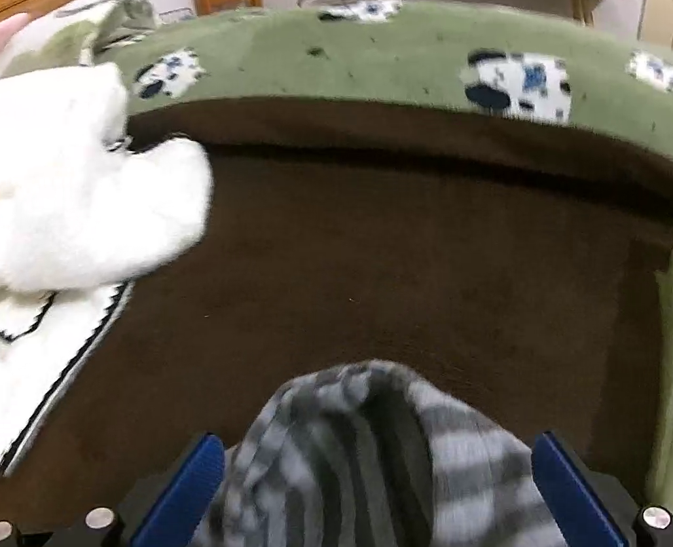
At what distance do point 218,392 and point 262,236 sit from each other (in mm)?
136

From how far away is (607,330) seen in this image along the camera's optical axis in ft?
0.706

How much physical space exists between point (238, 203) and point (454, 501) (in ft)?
1.006

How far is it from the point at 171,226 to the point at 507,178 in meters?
0.293

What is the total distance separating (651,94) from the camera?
0.259 meters

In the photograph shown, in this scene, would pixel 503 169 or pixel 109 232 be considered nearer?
pixel 109 232

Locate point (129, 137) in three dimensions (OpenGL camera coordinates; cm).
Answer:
(-23.8, 16.0, -40.1)

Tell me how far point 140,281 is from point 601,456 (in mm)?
333

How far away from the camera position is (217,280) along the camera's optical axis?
0.929 ft

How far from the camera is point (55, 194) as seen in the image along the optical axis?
0.257 metres

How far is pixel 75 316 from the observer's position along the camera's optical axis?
26.1 cm

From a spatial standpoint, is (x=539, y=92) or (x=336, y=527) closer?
(x=336, y=527)

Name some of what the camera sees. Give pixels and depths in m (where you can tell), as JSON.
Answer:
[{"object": "white fleece garment", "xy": [18, 251]}, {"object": "hood", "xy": [365, 474], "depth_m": 0.132}, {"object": "green patterned duvet", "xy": [378, 61], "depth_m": 0.336}]

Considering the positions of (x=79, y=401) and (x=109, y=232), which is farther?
(x=109, y=232)

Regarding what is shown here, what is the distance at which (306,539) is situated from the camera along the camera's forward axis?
0.131 meters

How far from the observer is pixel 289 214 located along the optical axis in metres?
0.329

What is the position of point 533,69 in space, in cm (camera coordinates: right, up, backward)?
(16.4, 18.4, -28.9)

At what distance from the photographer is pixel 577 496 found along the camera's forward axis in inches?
2.75
